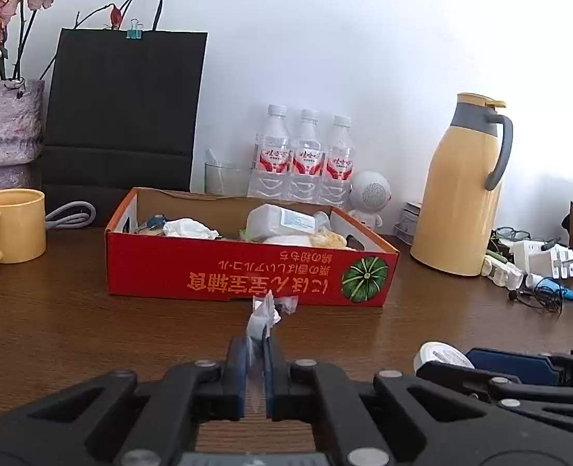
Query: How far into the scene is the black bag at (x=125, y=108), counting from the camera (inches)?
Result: 21.8 in
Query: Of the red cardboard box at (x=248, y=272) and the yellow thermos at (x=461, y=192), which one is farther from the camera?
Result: The yellow thermos
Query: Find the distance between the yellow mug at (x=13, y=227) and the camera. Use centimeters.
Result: 38.7 cm
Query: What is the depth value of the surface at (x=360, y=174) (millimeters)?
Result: 750 mm
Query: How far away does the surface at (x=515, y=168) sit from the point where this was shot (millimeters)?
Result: 868 mm
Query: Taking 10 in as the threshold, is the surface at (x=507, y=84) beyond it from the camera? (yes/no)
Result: Yes
